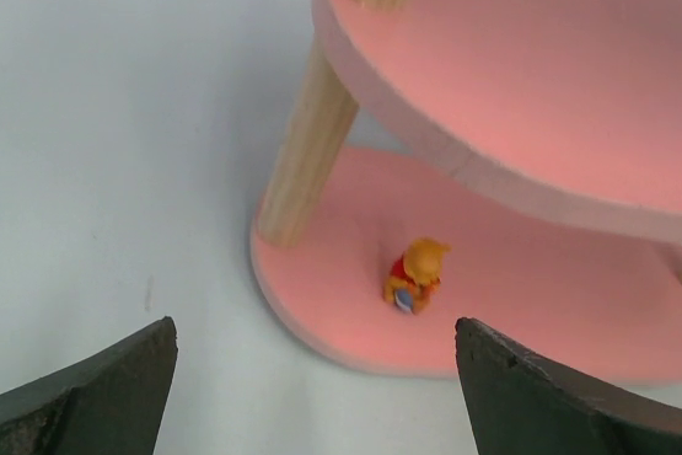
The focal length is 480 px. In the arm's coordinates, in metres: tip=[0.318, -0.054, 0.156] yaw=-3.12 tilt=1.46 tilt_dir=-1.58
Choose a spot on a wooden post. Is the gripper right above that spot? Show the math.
Wooden post: pixel (310, 146)
Where the gripper would land: (243, 443)
Offset right in the picture ~ 0.006 m
Offset up in the picture ~ 0.115 m
Picture right, in the arm's axes = (cos(yaw), sin(yaw)) = (cos(-3.12), sin(-3.12)) = (-1.000, -0.022)
Picture up, in the arm's axes = (-sin(yaw), cos(yaw)) = (0.022, -1.000)
Move = offset right * picture right + offset up * picture up = 0.006 * (-1.000, -0.022) + 0.115 * (0.022, -1.000) = (-0.003, -0.115) m
Target = tip + move = (0.318, -0.054) + (-0.003, -0.115) = (0.315, -0.169) m
Distance to move = sqrt((-0.003)**2 + (-0.115)**2) = 0.115 m
Lined up (within 0.02 m)? 0.115 >= 0.02, so no
